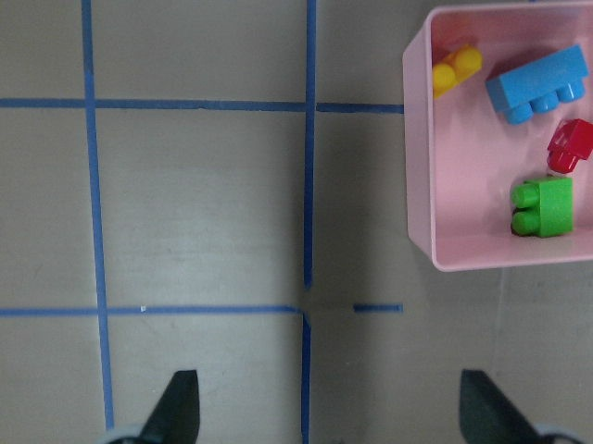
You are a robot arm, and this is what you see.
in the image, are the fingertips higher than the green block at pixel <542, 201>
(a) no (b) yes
a
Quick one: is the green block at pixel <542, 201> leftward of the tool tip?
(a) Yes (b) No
b
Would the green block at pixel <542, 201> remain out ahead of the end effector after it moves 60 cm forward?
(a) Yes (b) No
b
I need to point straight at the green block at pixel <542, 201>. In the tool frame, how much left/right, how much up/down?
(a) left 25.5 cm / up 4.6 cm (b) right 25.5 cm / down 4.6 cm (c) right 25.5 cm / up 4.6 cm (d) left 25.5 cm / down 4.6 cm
c
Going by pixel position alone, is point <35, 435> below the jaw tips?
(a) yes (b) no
a
